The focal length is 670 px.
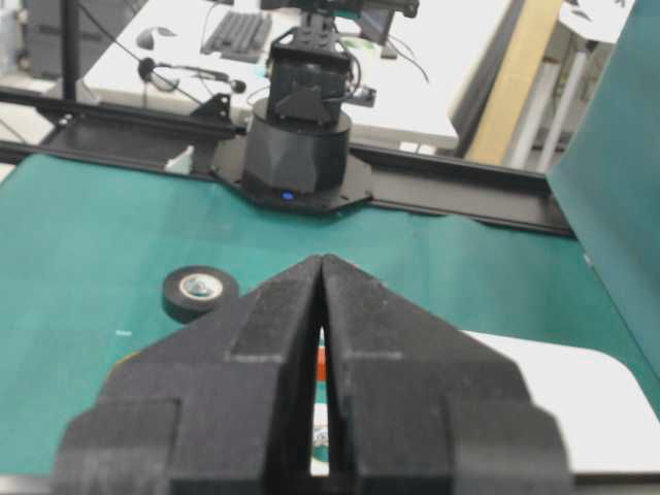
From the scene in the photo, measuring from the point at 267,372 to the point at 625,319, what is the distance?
72.0cm

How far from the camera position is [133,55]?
1196 millimetres

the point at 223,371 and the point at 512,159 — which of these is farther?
the point at 512,159

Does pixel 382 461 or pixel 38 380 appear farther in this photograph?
pixel 38 380

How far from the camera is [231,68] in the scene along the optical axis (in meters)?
1.289

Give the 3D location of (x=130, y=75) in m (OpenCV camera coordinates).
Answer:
(-0.348, -0.322, 1.190)

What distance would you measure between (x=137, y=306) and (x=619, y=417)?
42.4 cm

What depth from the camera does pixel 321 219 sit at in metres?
0.789

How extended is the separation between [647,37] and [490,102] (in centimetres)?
185.7

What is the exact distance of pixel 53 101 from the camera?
93.1cm

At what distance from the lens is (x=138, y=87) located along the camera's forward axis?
3.792ft

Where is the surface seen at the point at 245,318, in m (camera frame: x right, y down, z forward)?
(-0.011, 0.009, 0.096)

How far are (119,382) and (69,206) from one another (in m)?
0.688

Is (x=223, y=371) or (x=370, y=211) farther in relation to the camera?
(x=370, y=211)

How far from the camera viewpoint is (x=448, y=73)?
244.9 cm

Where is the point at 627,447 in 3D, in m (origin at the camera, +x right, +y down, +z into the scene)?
(0.243, 0.154, 0.540)

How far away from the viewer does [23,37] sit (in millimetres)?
3260

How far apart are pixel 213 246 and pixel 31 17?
3.045m

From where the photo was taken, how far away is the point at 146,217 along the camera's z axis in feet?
2.371

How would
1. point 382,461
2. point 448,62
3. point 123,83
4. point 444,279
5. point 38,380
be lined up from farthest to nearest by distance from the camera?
point 448,62 → point 123,83 → point 444,279 → point 38,380 → point 382,461

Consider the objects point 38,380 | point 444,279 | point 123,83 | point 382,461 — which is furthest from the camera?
point 123,83

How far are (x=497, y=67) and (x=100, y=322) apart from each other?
2.246 m

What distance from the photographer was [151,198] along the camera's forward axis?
2.484 feet
